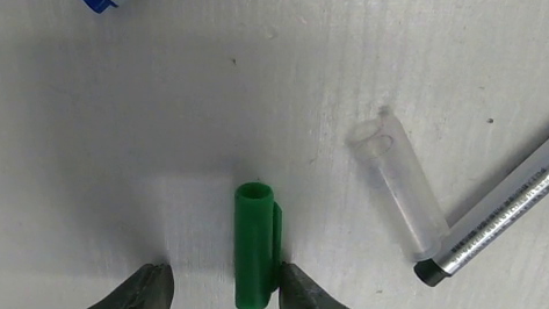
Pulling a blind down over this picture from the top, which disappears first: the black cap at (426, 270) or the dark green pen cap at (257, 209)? the dark green pen cap
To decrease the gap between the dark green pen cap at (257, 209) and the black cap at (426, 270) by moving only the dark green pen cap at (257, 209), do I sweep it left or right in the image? right
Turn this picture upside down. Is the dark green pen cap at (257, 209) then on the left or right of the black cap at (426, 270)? right
